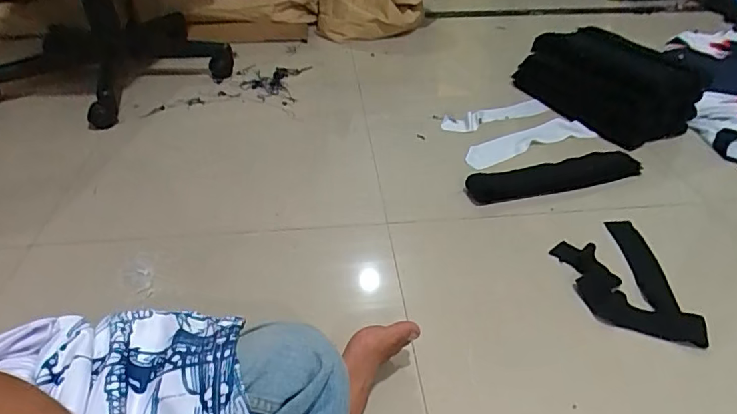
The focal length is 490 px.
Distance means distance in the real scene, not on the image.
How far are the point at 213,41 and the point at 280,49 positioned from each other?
217 millimetres

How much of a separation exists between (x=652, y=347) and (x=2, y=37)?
2.110 metres

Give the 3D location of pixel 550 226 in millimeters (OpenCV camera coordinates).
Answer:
(311, 33, 843)

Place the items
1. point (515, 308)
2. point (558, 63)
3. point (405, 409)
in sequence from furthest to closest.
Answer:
point (558, 63)
point (515, 308)
point (405, 409)

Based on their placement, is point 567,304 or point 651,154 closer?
point 567,304

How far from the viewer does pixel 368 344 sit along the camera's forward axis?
56.6 centimetres

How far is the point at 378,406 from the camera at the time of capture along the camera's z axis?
1.975 feet

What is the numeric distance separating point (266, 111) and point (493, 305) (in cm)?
84.7

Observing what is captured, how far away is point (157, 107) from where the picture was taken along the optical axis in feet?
4.264

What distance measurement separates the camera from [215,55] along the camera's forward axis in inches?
62.25

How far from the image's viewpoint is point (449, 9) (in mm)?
1832

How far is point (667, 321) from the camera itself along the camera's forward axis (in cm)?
68.4

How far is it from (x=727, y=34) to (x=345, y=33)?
116.6 cm

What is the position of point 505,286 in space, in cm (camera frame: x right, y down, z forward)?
(20.7, 12.1, 74.9)

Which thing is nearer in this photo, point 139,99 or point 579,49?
point 579,49

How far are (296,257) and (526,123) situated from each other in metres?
0.662

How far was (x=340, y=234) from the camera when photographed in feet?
2.731

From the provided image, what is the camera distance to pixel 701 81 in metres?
1.043

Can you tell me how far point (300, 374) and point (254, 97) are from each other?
1.061m

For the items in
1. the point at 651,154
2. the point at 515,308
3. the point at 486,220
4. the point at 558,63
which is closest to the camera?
the point at 515,308

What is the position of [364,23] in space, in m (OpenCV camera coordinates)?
(-0.015, -0.653, 1.757)

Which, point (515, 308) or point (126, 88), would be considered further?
point (126, 88)

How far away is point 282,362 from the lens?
0.445m
